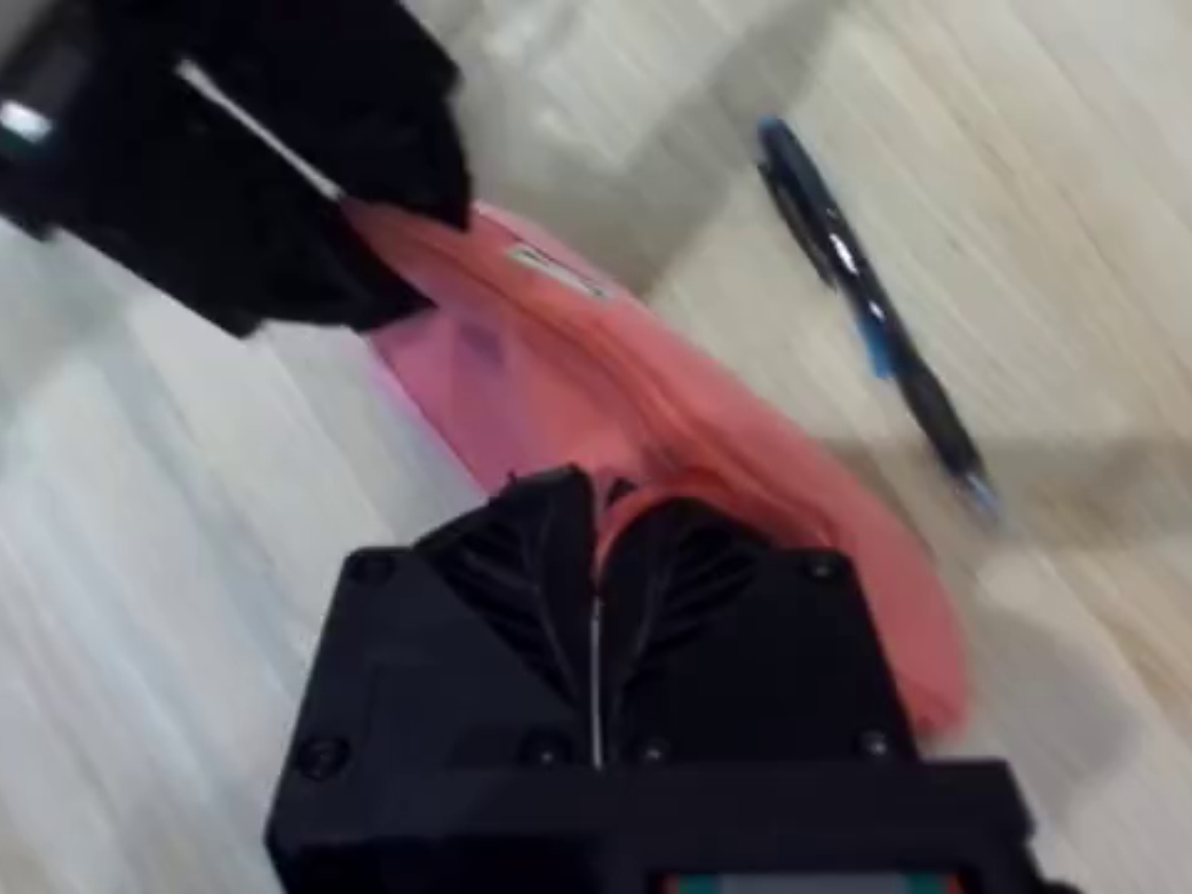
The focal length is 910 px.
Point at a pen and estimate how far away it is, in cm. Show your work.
Location: (808, 207)
Edge pixels: (761, 126), (989, 516)
Span in the image = sqrt((989 - 761)**2 + (516 - 126)**2) = 452 px
Real span ~ 14.6 cm
Depth = focal length * real span / span in the image = 910 * 14.6 / 452 = 29.4 cm
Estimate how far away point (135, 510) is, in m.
0.353
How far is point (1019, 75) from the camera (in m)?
0.292
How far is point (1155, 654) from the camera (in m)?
0.280
